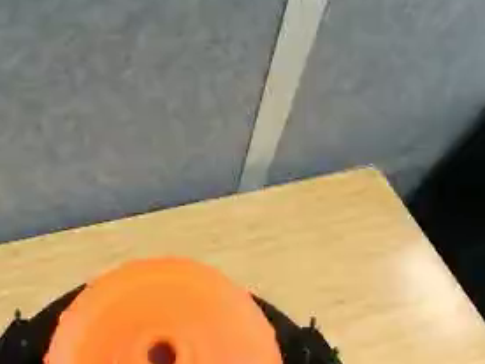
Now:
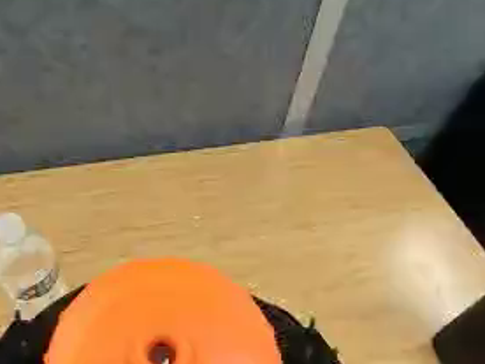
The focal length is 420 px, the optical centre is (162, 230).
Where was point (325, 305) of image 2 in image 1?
out of view
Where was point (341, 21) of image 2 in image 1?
[312, 42]
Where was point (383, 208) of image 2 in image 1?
[374, 299]
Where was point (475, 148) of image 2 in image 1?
out of view
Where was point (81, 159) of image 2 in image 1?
out of view
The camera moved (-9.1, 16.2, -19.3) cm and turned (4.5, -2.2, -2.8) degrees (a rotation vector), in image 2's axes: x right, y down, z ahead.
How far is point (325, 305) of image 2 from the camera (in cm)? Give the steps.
In image 1: out of view, so can't triangulate
Depth ≈ 55.2 cm
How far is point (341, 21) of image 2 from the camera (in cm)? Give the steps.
In image 1: (312, 42)
Lens distortion: small
With the camera's turn undone = (312, 42) rotated by (-4.5, 2.2, 2.8) degrees = (334, 86)
Shift in y = 86 - 21 = 65 px
Pixels from centre = 86 - 230 = -144 px
Depth = (focal length × move down - pixels from centre × move ahead) / shift = (420 × 16.2 - (-144) × (-19.3)) / 65 = (6804 - 2779.2) / 65 = 4024.8 / 65 = 61.9 cm
